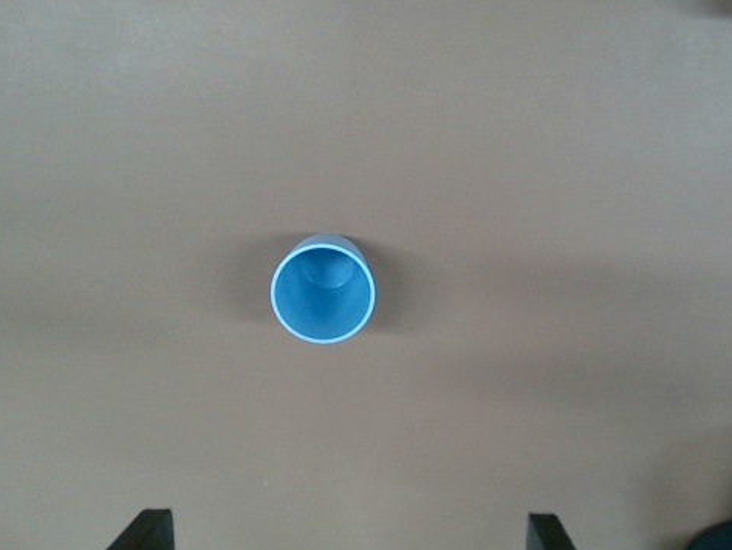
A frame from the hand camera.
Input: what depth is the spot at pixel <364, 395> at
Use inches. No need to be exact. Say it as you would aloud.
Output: Twenty-three inches
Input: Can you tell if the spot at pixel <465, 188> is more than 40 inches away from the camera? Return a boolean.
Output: False
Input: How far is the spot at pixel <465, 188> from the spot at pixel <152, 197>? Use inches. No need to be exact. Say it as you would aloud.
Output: Eleven inches
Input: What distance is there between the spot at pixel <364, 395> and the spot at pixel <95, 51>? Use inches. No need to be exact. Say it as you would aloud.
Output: Fifteen inches
